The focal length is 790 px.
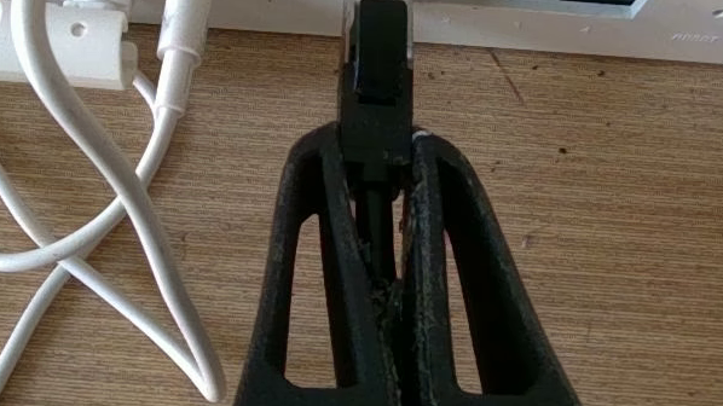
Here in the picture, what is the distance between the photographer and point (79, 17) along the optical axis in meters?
0.127

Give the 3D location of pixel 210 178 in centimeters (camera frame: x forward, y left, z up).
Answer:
(14.8, 2.9, 0.5)

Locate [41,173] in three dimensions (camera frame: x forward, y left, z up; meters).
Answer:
(0.147, 0.062, 0.006)

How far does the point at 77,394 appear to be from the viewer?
13.4cm

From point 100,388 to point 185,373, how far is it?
1.5cm

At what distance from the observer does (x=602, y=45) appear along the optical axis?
15.4 cm

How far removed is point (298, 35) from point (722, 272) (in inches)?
3.69

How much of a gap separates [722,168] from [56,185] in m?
0.130

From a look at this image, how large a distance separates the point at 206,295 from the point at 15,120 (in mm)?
53

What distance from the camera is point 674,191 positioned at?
154 millimetres

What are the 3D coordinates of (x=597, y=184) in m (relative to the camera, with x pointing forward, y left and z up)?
(0.153, -0.045, 0.004)

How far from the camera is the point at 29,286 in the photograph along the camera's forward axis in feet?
0.456

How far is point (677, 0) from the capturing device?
0.139 metres

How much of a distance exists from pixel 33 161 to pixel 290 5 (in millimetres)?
59

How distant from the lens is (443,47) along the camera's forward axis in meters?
0.160

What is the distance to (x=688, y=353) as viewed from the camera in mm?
144

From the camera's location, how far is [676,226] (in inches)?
5.98
